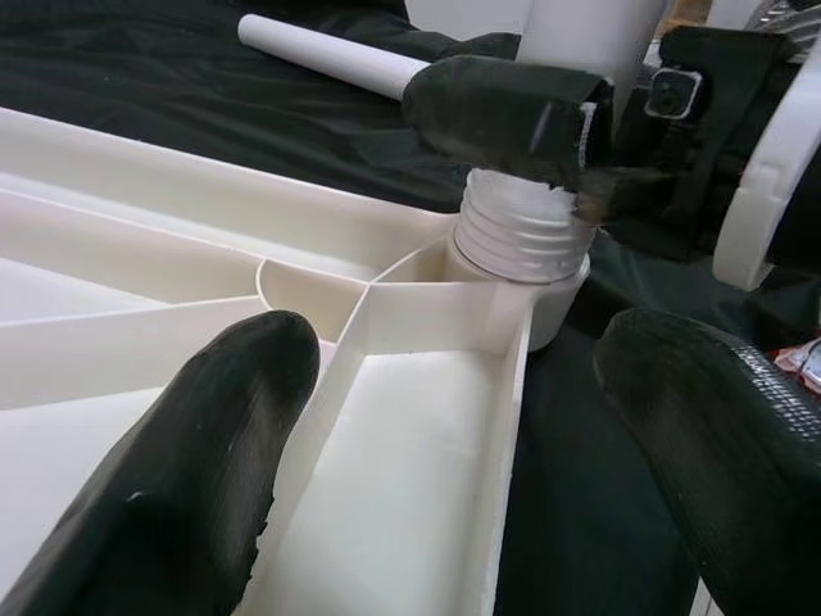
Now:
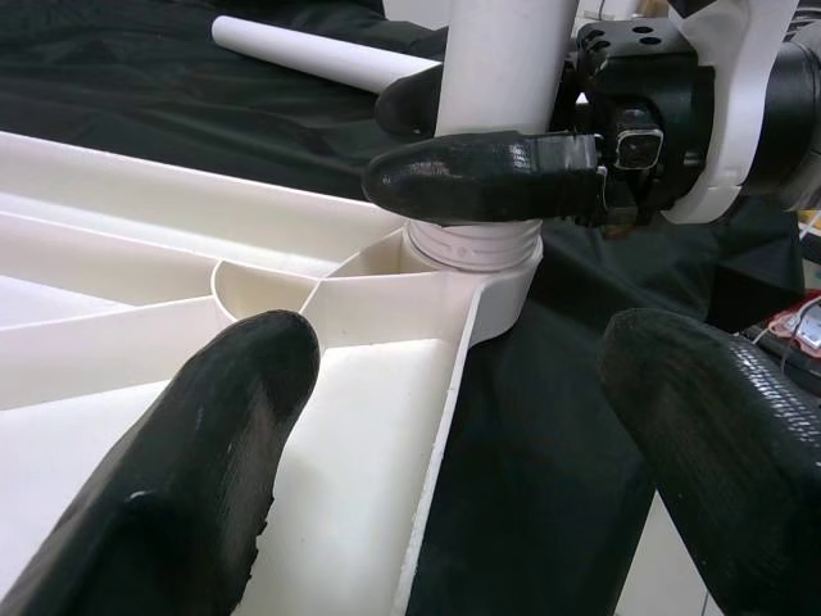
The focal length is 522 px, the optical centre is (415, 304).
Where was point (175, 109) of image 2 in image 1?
[199, 104]
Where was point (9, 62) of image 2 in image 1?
[29, 44]
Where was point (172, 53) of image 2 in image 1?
[196, 47]
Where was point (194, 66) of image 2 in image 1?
[218, 62]
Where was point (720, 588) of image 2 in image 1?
on the gripper
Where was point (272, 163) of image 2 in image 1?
[300, 167]
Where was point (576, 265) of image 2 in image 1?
[615, 292]
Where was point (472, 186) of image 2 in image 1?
moved
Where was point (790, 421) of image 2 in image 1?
on the gripper
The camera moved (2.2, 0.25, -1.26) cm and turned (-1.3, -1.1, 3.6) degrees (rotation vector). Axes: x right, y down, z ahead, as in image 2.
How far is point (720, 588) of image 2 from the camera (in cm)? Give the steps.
In image 1: it moves with the camera, so can't triangulate
Estimated depth ~ 6.8 cm
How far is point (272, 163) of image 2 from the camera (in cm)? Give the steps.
In image 1: (300, 167)
Lens distortion: small
Corrected for the turn = (300, 167) rotated by (1.3, 1.1, -3.6) degrees = (301, 162)
Parallax in x = 301 - 272 = 29 px
Pixels from centre = 301 - 415 = -114 px
Depth = (focal length * move right - pixels from centre * move ahead) / parallax = (522 * 2.2 - (-114) * (-1.26)) / 29 = (1148.4 - 143.64) / 29 = 1004.76 / 29 = 34.6 cm
